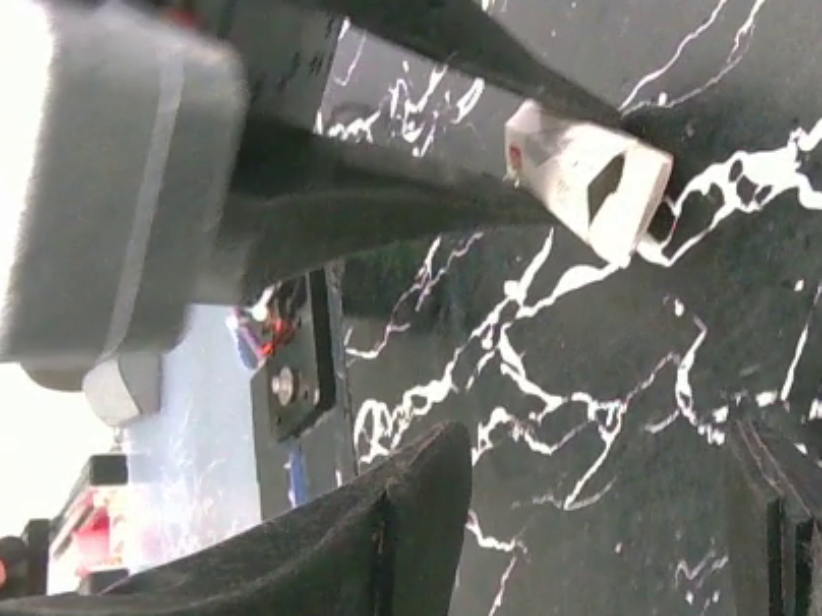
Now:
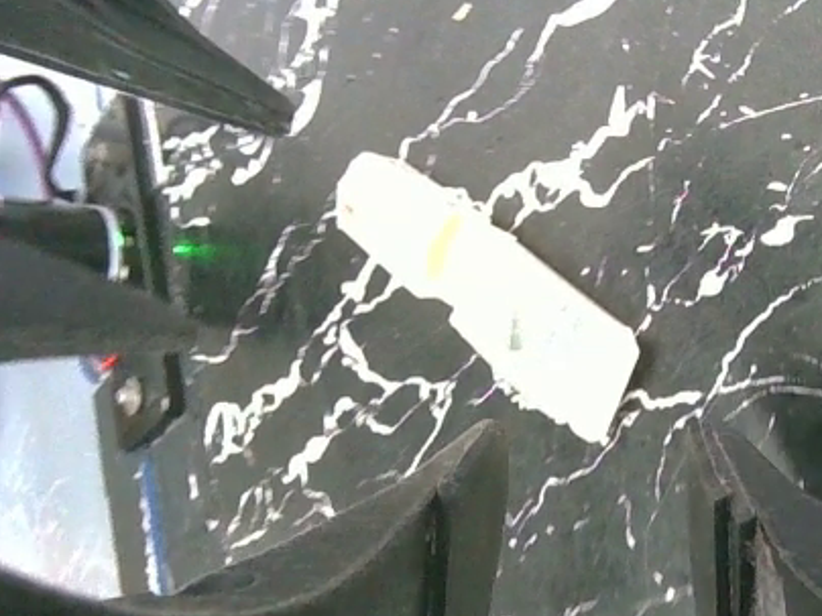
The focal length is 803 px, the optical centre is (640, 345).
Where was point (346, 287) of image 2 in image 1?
[509, 287]
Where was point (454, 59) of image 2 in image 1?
[644, 35]
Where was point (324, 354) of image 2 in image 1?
[480, 359]
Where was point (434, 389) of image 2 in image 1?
[603, 409]
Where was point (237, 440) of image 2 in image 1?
[384, 441]
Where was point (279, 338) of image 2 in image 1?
[433, 339]
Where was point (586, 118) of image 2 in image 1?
[809, 101]
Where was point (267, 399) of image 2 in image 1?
[417, 401]
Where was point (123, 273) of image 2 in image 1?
hidden
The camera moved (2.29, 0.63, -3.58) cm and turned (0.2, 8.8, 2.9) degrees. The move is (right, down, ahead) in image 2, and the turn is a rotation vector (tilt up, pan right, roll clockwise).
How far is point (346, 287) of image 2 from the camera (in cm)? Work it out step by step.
In image 1: (509, 287)
Lens distortion: small
Without the rotation = (509, 287) rotated by (-0.2, -8.8, -2.9) degrees = (375, 298)
Shift in x = 375 − 346 = 29 px
Pixels from centre = 375 − 640 = -265 px
Depth = (focal length × move right − pixels from centre × move ahead) / shift = (803 × 2.29 − (-265) × (-3.58)) / 29 = (1838.87 − 948.7) / 29 = 890.17 / 29 = 30.7 cm
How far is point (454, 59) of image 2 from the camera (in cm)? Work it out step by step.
In image 1: (644, 35)
Lens distortion: small
Without the rotation = (644, 35) rotated by (-0.2, -8.8, -2.9) degrees = (504, 38)
Shift in x = 504 − 454 = 50 px
Pixels from centre = 504 − 640 = -136 px
Depth = (focal length × move right − pixels from centre × move ahead) / shift = (803 × 2.29 − (-136) × (-3.58)) / 50 = (1838.87 − 486.88) / 50 = 1351.99 / 50 = 27.0 cm
